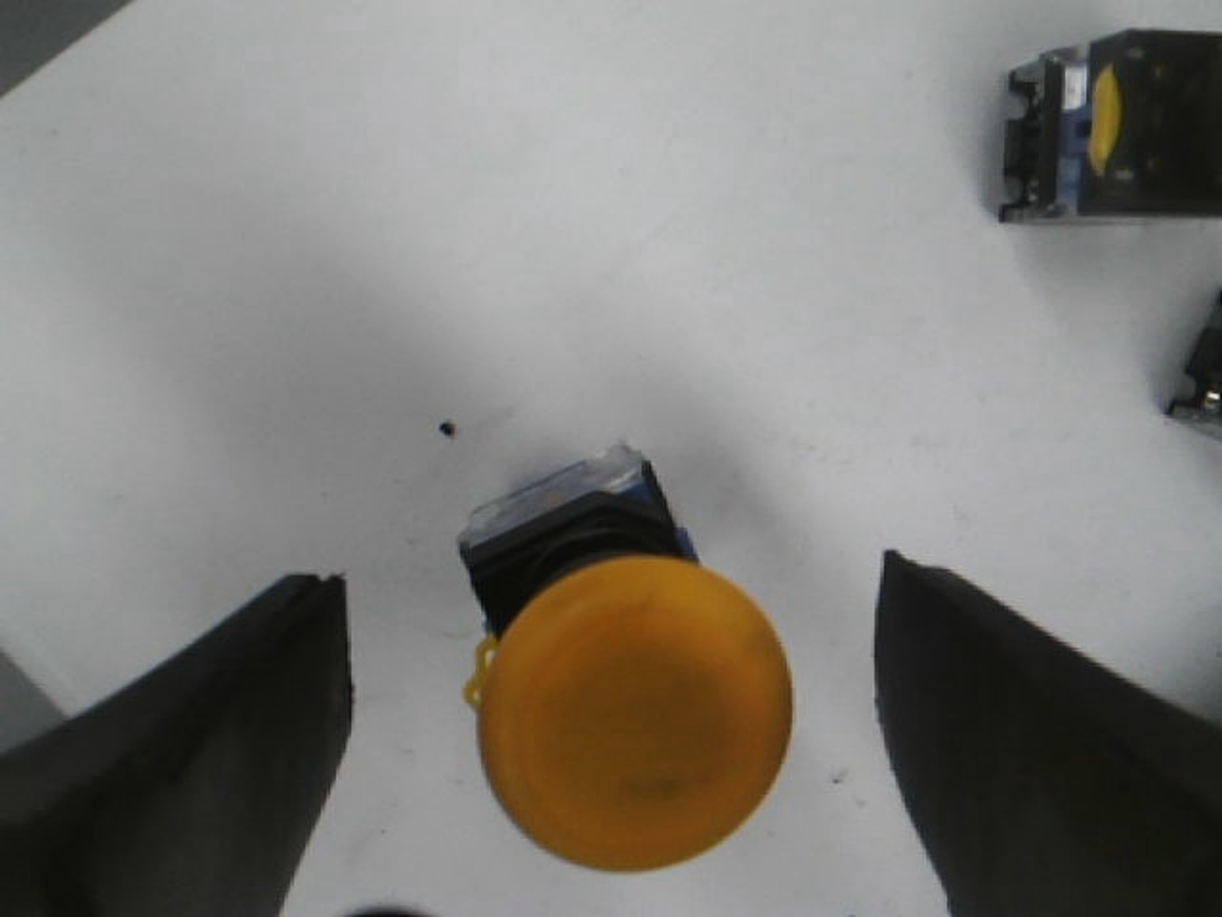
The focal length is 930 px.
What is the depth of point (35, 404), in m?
0.17
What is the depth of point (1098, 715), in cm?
7.8
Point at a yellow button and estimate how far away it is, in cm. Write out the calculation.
Location: (638, 702)
Opposite edges: (635, 556), (635, 868)
Span in pixels = 868 - 556 = 312 px
Actual span ≈ 3.7 cm
Depth = focal length × actual span / span in pixels = 930 × 3.7 / 312 = 11.0 cm
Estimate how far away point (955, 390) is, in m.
0.19
